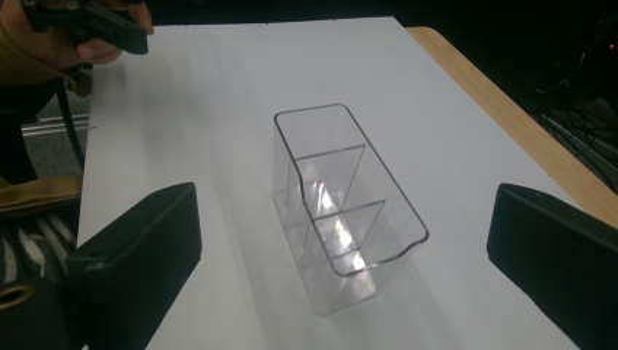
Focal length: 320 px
What is the true 3D distance from point (299,107) to point (44,171)? Answer in a sentence. -> Taking depth into account, point (299,107) and point (44,171) are 116.8cm apart.
Where along the depth axis is point (452,130), counting from the camera? Answer in a sentence. -> From the viewpoint of this photo, point (452,130) is 42.2cm away.
I'd like the distance from the camera to point (494,95). Answer in a sentence. -> From the lens, point (494,95) is about 52.4cm away.
Am I right that point (299,107) is closer to the camera than point (44,171), or not? Reply YES or NO. -> YES
Tell me how far into the scene point (531,315) sits, measured from the camera. Answer in a sentence. -> The range from the camera to point (531,315) is 27.6cm.
